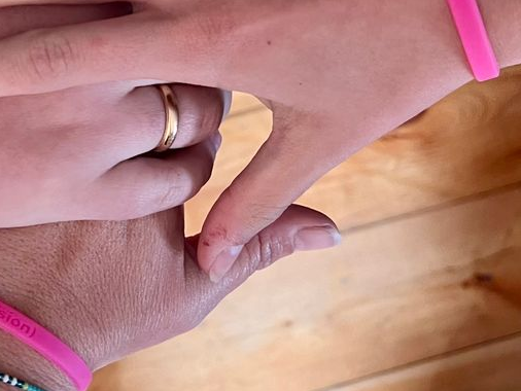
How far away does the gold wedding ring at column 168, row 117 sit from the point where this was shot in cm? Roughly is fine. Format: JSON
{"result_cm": 35}
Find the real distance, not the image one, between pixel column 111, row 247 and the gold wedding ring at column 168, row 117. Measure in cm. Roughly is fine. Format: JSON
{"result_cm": 5}
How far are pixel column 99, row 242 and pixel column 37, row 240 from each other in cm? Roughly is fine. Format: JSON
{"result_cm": 2}
